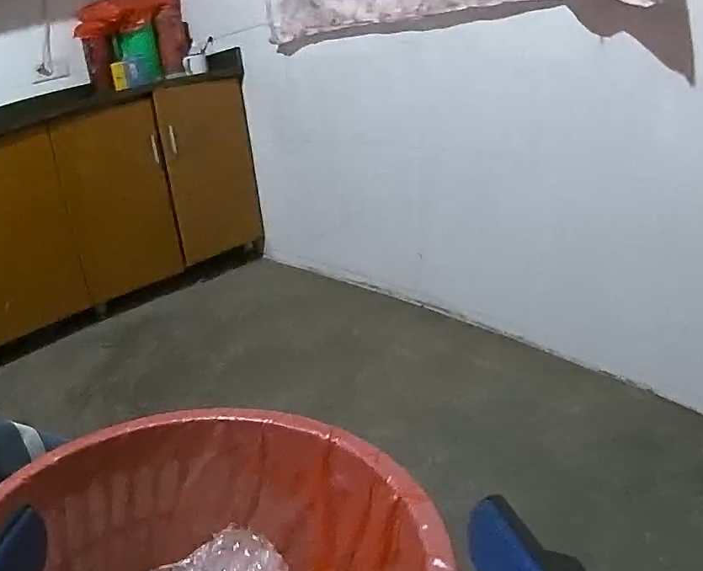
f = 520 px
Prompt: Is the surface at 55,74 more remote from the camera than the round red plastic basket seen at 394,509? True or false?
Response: True.

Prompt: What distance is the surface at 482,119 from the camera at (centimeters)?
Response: It's about 123.4 cm away.

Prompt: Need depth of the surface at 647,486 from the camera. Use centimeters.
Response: I'd say 84.6 cm.

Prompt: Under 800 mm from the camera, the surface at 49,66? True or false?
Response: False.

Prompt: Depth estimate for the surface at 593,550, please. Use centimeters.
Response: Looks like 73.1 cm.

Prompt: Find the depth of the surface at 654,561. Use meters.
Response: The depth is 0.682 m.

